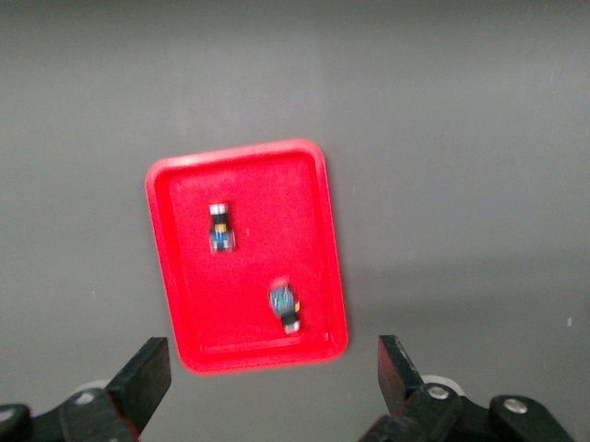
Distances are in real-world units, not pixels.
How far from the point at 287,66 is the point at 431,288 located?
0.401 meters

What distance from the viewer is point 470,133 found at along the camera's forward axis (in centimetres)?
52.2

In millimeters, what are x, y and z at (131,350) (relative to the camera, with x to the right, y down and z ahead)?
(-277, 209, 590)

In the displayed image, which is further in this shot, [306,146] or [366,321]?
[366,321]

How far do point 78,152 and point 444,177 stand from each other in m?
0.560

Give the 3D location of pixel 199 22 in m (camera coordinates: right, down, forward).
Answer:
(-0.143, -0.296, 0.517)

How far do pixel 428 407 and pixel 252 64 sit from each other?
0.521 metres

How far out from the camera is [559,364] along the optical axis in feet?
1.844

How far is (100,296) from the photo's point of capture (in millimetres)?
579

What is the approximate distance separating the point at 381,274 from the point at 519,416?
0.469 metres

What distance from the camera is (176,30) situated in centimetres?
52.0

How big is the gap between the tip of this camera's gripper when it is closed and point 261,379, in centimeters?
46.7

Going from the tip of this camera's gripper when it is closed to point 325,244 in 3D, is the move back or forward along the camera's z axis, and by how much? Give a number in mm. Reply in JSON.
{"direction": "forward", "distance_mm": 372}

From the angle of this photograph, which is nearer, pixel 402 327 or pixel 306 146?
pixel 306 146

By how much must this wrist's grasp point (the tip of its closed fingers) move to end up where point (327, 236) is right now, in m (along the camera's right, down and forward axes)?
(0.055, -0.046, 0.368)

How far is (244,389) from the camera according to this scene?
23.24 inches

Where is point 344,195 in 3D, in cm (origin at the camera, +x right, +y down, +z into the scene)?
(7.0, -4.4, 54.1)

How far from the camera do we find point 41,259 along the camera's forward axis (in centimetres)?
57.5

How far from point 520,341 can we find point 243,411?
46.2 centimetres

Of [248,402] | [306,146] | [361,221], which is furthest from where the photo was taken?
[248,402]

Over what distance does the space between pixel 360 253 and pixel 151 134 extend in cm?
36.8

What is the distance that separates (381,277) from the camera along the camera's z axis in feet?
1.824

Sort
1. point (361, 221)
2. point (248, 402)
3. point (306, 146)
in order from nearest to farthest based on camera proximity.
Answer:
point (306, 146) < point (361, 221) < point (248, 402)

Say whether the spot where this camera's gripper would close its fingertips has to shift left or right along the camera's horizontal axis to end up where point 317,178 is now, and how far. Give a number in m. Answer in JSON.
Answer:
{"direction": "right", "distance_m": 0.039}

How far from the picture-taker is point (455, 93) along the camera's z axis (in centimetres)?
51.5

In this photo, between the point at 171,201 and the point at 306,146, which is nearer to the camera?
the point at 306,146

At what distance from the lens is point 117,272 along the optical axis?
22.54 inches
